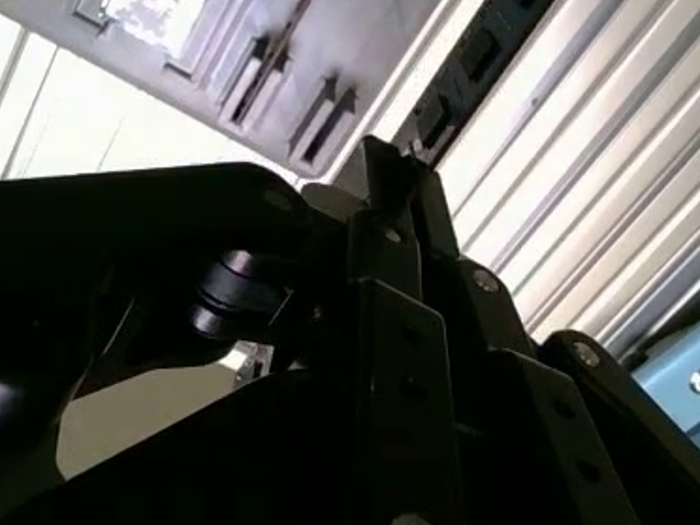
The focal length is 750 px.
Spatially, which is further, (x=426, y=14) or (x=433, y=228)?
(x=426, y=14)

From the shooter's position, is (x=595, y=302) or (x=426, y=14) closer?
(x=426, y=14)

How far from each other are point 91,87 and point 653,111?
263 millimetres

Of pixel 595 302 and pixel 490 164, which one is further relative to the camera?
pixel 595 302

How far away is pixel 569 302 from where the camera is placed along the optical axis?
0.403 m

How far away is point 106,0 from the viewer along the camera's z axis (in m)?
0.302

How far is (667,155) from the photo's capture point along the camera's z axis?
357 millimetres

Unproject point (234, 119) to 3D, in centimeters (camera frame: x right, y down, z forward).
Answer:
(-5.1, -6.3, 32.5)

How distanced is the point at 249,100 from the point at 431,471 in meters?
0.268

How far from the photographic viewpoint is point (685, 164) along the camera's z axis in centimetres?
35.9

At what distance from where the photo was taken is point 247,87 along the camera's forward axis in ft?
1.029

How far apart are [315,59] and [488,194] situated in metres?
0.110

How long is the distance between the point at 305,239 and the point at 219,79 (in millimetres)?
238

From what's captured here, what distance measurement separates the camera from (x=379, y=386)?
0.080 meters

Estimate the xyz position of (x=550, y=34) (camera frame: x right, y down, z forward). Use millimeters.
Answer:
(90, -102, 326)

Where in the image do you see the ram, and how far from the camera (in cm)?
(509, 12), 13.2 cm

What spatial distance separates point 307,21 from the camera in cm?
31.7

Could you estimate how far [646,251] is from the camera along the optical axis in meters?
0.386
